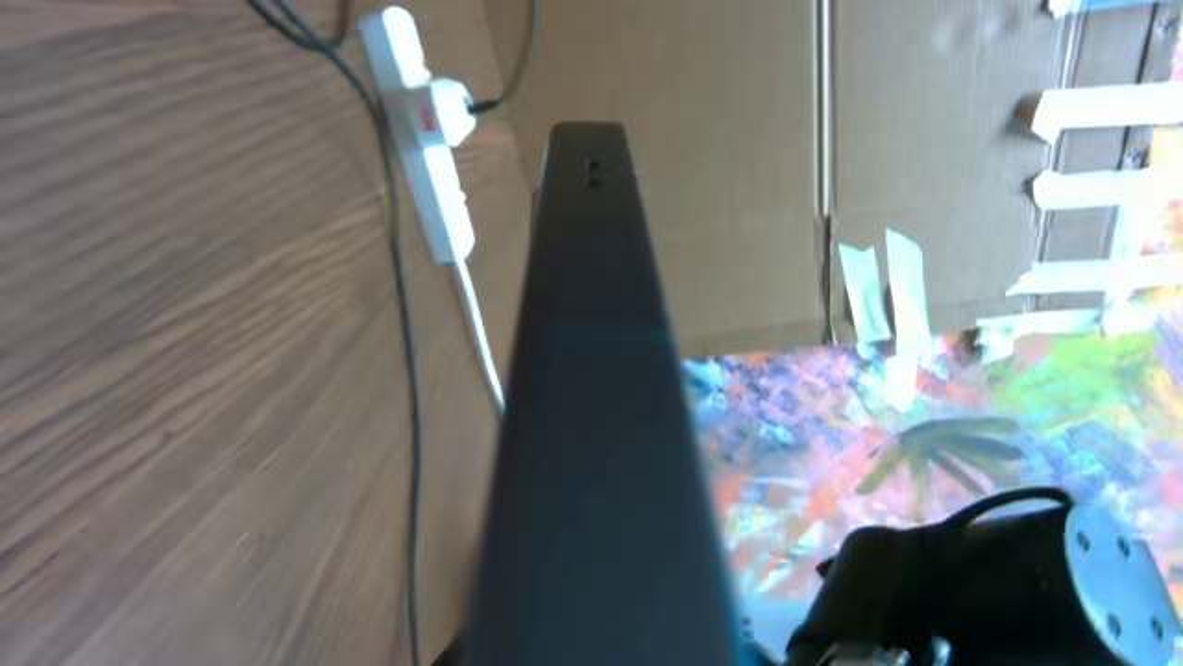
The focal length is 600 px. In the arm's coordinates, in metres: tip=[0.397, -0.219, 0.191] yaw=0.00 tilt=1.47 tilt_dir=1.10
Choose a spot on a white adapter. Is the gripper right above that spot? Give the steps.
White adapter: pixel (429, 117)
Spot straight below the gripper: left of the picture
Offset right in the picture ≈ 0.148 m
Offset up in the picture ≈ 0.385 m
Picture right, in the arm's axes = (cos(yaw), sin(yaw)) = (cos(0.00), sin(0.00)) = (1.000, 0.000)
Picture up, in the arm's axes = (-sin(yaw), cos(yaw)) = (0.000, 1.000)
Move = offset right × picture right + offset up × picture up = 0.148 × (1.000, 0.000) + 0.385 × (0.000, 1.000) = (0.148, 0.385) m
Target = tip + move = (0.397, -0.219) + (0.148, 0.385) = (0.545, 0.166) m
Length of the move = √(0.148² + 0.385²) = 0.412 m
Lined up (within 0.02 m)? 0.412 ≥ 0.02, so no
